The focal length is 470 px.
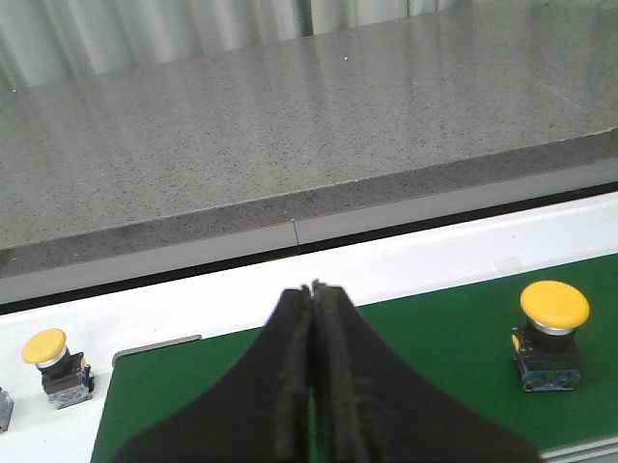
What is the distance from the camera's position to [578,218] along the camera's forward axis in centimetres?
57.7

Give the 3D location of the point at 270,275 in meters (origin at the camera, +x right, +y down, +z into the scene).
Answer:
(-0.048, 0.080, 0.577)

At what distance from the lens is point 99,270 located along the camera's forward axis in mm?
581

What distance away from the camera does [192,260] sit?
23.35 inches

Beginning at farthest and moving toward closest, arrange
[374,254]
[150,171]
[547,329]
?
[150,171] → [374,254] → [547,329]

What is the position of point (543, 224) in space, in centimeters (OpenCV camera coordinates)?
(28.3, 1.7, 57.9)

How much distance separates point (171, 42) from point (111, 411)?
2.823 feet

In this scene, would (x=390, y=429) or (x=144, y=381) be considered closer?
(x=390, y=429)

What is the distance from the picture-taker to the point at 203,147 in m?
0.68

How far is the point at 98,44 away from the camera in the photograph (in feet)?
3.35

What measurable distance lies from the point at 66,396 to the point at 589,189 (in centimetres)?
64.4

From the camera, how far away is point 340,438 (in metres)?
0.07

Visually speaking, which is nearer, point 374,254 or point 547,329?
point 547,329

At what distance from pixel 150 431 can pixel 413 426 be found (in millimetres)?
35

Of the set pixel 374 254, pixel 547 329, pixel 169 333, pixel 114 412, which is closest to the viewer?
pixel 547 329

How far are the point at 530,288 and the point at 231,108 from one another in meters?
0.58

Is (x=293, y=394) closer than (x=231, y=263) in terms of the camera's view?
Yes

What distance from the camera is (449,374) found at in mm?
353

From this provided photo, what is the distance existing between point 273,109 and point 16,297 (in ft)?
1.43

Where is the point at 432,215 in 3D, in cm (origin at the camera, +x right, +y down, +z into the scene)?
(15.5, 0.7, 60.0)

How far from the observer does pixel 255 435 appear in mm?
62

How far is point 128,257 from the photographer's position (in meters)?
0.57

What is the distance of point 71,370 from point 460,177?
459 mm
